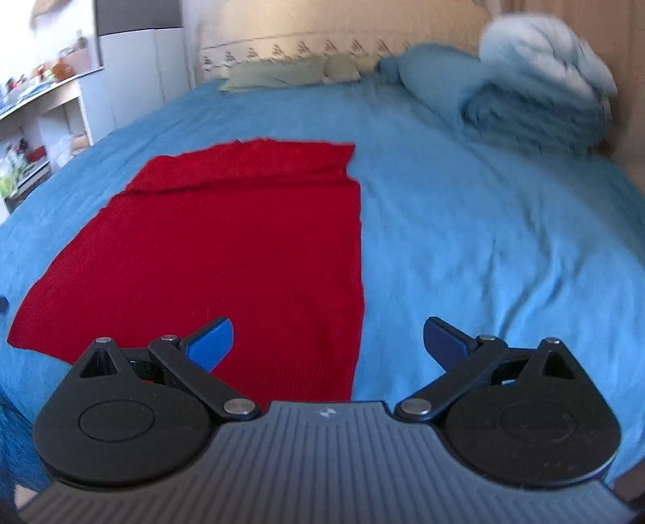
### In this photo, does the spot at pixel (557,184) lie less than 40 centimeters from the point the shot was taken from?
no

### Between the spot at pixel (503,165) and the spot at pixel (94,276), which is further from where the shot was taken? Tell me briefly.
The spot at pixel (503,165) is further.

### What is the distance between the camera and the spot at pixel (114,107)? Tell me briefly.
Somewhere near 100.2 centimeters.

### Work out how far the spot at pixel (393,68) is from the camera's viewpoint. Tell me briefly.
130.3 centimeters.

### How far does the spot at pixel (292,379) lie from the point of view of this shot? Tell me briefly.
22.2 centimeters.

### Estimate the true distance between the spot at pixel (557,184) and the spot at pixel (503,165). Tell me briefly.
Close to 13.6 centimeters.

